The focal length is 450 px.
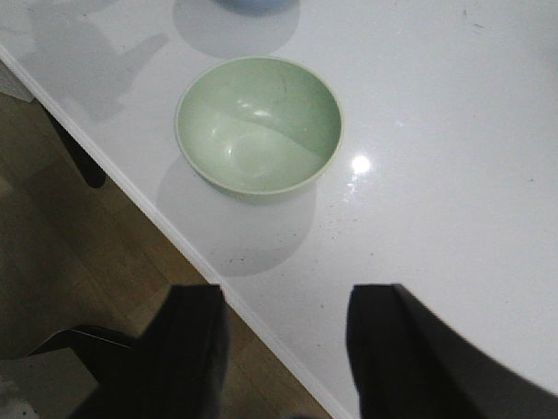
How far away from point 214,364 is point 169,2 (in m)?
0.48

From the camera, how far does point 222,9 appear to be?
48.4 centimetres

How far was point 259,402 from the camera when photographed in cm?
104.4

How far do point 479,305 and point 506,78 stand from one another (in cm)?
24.3

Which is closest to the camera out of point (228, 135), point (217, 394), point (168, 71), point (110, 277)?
point (217, 394)

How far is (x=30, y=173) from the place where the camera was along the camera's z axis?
1251mm

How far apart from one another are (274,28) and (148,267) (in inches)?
32.53

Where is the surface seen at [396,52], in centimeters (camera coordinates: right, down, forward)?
(12.2, -16.3, 47.0)

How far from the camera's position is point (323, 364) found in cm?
33.5

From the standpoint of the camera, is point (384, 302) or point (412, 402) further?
point (384, 302)

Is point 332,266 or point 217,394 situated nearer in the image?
point 217,394

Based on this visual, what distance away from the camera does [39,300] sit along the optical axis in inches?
43.78

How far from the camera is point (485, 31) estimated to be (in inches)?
19.29

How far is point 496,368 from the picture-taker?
7.7cm

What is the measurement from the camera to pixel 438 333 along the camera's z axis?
0.09m

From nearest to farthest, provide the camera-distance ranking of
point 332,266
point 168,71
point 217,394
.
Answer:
1. point 217,394
2. point 332,266
3. point 168,71

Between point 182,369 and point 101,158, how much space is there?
35.6 cm

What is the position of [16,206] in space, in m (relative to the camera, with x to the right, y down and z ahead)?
(-0.700, -0.009, 1.210)

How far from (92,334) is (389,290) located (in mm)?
1029

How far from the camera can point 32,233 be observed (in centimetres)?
118.1

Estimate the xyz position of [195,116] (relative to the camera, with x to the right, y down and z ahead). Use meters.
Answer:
(-0.068, -0.076, 0.369)

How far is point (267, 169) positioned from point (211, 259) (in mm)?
91

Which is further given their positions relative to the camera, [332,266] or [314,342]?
[332,266]
